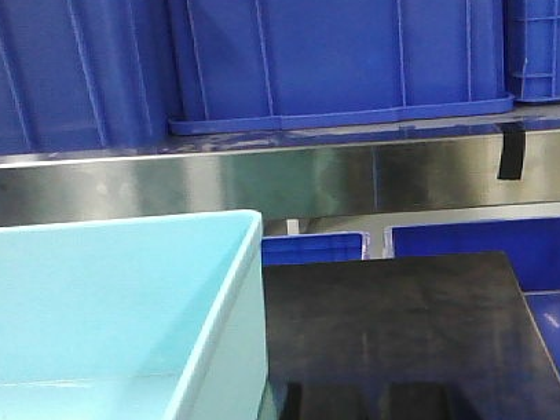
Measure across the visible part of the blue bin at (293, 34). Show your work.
Physical size ≈ 32.7 cm
Edge pixels: (175, 44), (500, 19)
Size in pixels = √((500 − 175)² + (44 − 19)²) = 326 px
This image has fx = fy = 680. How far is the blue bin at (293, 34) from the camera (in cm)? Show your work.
Depth = focal length × physical size ÷ size in pixels = 680 × 32.7 ÷ 326 = 68.2 cm
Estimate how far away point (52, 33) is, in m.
0.586
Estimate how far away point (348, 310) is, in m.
0.502
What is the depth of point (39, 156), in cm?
58.1
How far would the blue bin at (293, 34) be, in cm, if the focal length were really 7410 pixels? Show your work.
Depth = focal length × physical size ÷ size in pixels = 7410 × 32.7 ÷ 326 = 743.3 cm
